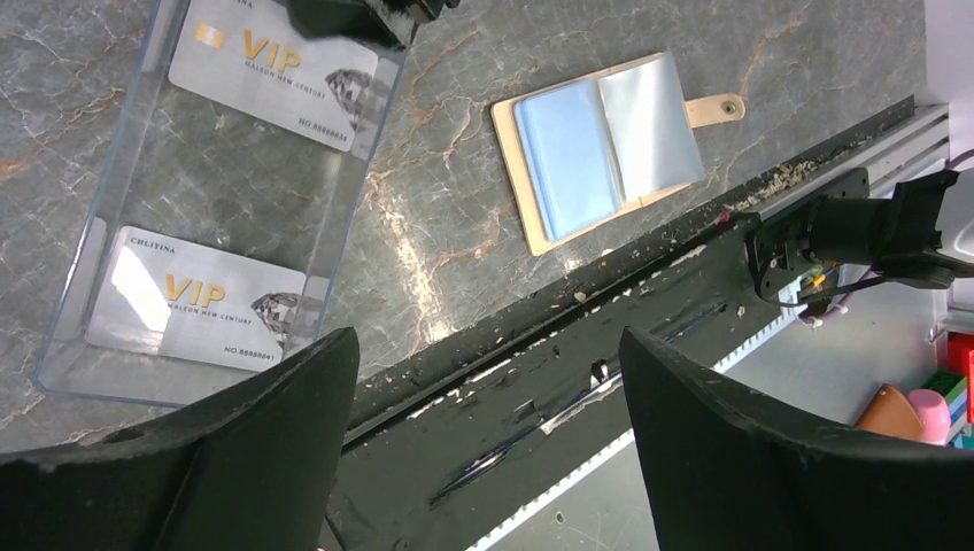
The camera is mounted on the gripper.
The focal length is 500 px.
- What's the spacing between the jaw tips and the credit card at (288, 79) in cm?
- Distance is 19.5 cm.
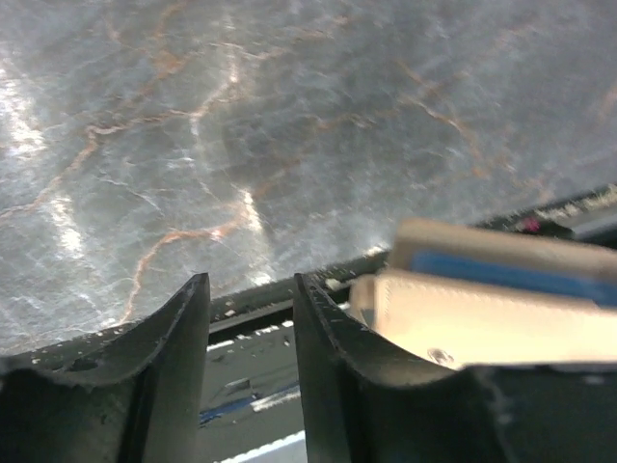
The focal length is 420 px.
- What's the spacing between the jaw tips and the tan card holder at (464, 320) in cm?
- Distance is 7.0 cm.
